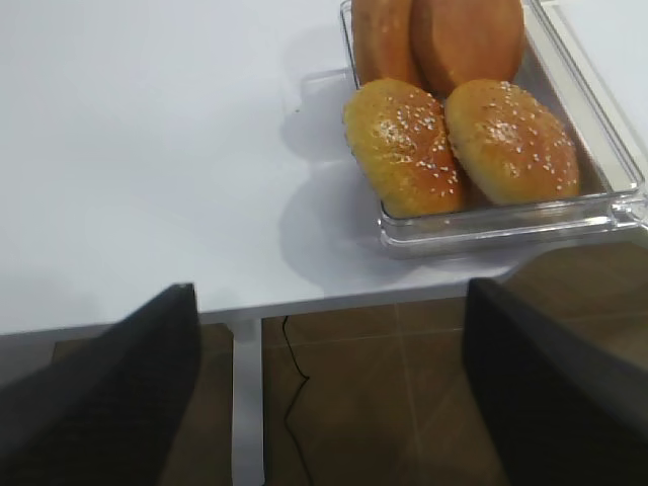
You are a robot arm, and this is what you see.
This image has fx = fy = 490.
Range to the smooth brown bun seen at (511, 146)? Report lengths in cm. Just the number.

25.2

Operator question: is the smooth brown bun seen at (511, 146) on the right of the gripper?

yes

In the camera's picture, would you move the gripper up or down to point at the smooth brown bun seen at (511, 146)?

up

